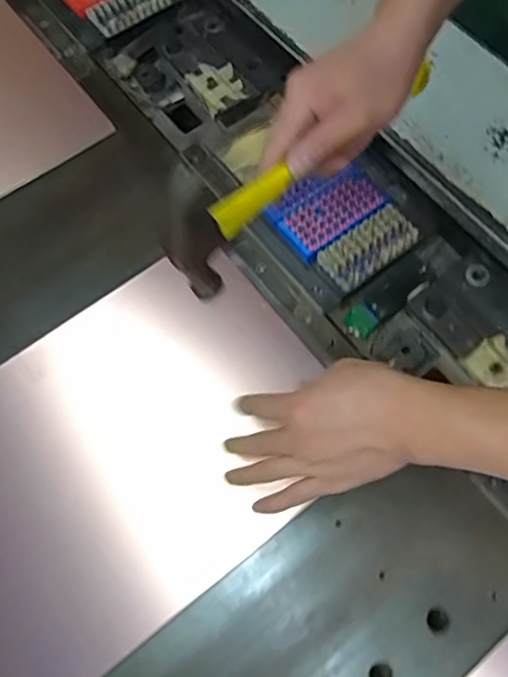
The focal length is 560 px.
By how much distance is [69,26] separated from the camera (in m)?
0.811

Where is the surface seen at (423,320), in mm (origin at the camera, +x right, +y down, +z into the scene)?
(173, -17, 539)

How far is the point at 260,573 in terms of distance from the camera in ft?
1.551

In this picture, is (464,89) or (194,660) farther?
(464,89)

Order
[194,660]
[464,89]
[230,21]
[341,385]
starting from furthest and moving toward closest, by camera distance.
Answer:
1. [230,21]
2. [464,89]
3. [194,660]
4. [341,385]

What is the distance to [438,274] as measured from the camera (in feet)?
1.865

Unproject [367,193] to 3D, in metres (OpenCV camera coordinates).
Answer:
(0.126, -0.151, 0.583)

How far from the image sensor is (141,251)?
2.062 ft

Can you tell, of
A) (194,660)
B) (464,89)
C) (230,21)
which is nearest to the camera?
(194,660)

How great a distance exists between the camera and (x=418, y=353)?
0.530 metres

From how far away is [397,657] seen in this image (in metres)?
0.424

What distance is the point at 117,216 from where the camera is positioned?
2.190 ft

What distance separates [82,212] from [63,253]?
5.3 cm

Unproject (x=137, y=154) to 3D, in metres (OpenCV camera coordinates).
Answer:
(-0.120, -0.208, 0.694)

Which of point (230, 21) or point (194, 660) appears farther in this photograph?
point (230, 21)

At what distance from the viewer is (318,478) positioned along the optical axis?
0.422 m

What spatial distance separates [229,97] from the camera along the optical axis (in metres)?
0.694

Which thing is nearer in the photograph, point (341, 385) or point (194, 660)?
point (341, 385)

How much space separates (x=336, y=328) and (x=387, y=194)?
0.527 feet

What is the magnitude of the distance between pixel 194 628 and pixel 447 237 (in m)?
0.442

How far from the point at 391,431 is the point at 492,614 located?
193 millimetres

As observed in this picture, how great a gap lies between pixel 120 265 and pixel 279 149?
250 millimetres

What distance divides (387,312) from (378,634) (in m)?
0.294
